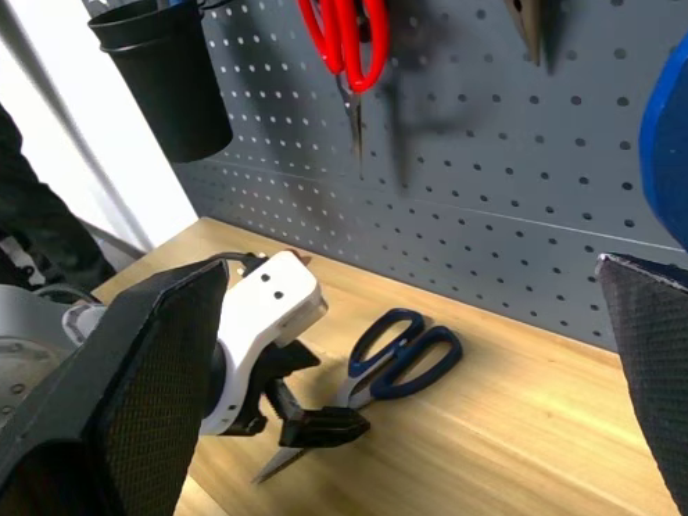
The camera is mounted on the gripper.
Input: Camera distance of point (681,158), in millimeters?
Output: 168 millimeters
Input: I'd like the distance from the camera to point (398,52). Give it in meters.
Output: 0.338 meters
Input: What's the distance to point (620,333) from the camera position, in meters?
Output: 0.096 meters
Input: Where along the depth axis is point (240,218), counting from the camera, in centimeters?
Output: 70.4 centimeters
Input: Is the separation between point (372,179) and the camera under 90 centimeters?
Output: yes
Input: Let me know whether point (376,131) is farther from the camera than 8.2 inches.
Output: yes
